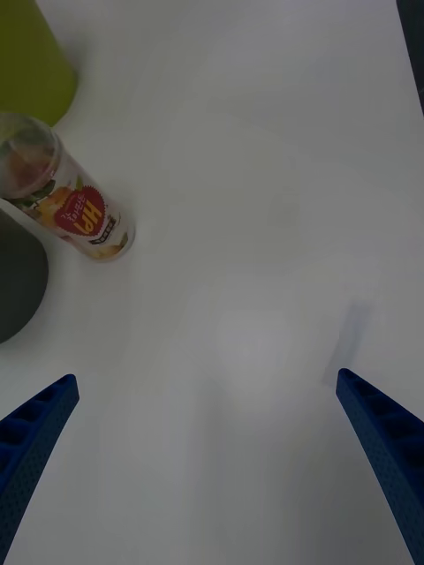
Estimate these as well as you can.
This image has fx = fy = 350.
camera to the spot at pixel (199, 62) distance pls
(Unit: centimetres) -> 44.0
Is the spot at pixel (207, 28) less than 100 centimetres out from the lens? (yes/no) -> yes
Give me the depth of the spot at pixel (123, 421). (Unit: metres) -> 0.334
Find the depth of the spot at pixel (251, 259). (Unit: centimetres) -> 35.0
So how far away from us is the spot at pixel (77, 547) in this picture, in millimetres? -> 312
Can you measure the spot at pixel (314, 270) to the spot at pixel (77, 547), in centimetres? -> 33.5
